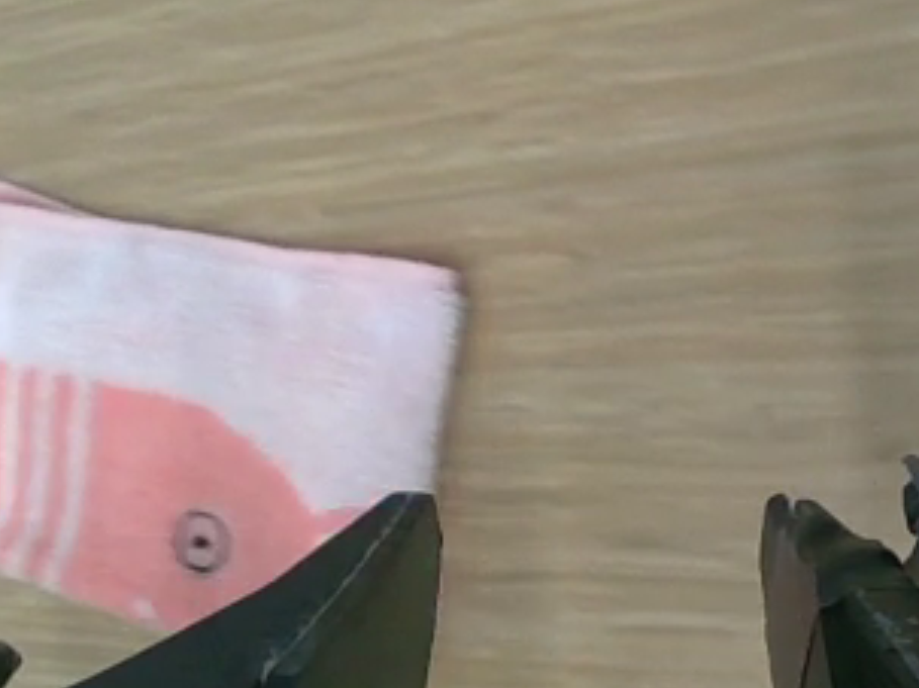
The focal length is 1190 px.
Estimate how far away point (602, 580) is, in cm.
33.8
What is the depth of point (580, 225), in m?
0.338
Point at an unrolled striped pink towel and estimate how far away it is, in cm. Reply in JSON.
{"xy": [122, 416], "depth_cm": 39.1}
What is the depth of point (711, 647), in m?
0.324
